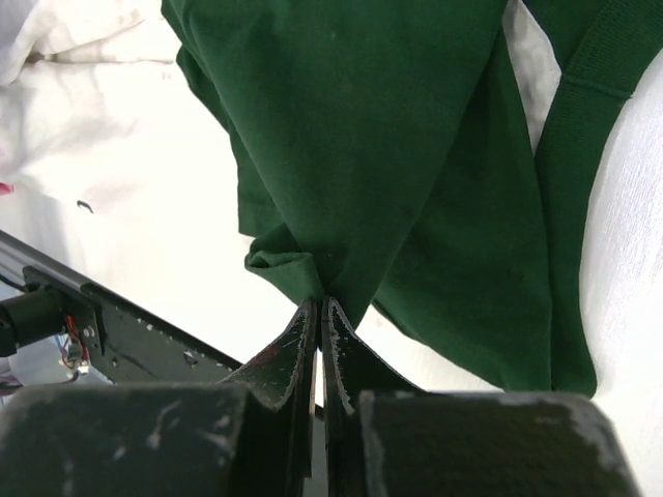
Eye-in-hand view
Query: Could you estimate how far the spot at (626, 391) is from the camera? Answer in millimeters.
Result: 184mm
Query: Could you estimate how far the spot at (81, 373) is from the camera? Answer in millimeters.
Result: 545mm
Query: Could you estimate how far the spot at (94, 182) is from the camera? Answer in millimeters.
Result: 391mm
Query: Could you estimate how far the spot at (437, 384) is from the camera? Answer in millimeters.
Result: 241mm
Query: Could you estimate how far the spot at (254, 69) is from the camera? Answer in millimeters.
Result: 189mm
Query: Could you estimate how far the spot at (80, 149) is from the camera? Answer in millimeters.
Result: 388mm
